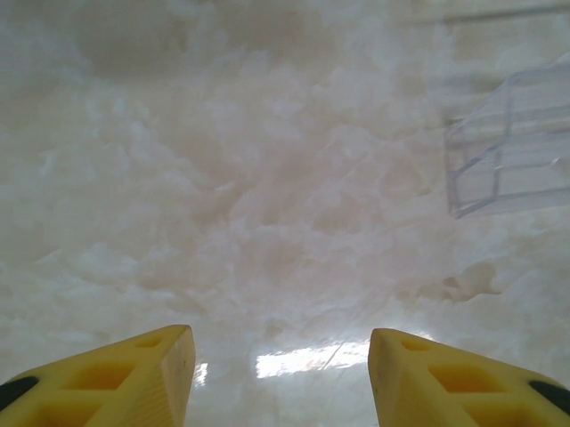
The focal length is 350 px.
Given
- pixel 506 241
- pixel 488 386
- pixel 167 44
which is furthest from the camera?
pixel 506 241

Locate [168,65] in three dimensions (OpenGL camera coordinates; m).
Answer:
(-0.072, 0.099, -0.227)

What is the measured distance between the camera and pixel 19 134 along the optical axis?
0.228 m

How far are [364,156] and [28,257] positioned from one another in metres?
0.241

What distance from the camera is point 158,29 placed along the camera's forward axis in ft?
0.736

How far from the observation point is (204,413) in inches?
10.13

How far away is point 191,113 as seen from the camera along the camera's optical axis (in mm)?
232

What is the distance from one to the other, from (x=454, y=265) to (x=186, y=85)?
22.5 centimetres

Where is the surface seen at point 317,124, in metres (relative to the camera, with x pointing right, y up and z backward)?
(0.026, 0.062, -0.236)

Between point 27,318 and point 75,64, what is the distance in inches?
6.96

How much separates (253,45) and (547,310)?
286 millimetres

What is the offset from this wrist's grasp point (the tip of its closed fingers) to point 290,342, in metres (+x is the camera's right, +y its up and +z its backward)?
(0.008, -0.057, -0.160)

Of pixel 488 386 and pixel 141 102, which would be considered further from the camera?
pixel 141 102

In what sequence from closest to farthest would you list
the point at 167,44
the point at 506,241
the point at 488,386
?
the point at 488,386, the point at 167,44, the point at 506,241

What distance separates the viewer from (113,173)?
23.4 centimetres

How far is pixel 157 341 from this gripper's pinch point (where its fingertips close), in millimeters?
32

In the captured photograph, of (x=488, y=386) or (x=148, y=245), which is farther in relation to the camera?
(x=148, y=245)

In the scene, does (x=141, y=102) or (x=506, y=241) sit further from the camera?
(x=506, y=241)

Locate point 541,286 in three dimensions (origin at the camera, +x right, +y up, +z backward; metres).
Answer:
(0.196, -0.052, -0.258)

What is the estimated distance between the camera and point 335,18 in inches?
9.00

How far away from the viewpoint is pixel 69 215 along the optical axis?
23.6cm

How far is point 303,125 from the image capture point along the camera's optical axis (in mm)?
236

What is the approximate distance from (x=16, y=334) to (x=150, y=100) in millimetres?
190

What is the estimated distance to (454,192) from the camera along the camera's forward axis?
246mm

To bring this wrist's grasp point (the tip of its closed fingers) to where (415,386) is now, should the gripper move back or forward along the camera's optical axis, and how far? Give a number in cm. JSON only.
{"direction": "back", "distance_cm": 3.0}

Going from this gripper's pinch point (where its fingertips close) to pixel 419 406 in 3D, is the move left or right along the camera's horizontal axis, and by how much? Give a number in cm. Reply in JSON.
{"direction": "right", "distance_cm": 2.4}

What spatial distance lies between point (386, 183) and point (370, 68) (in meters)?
0.078
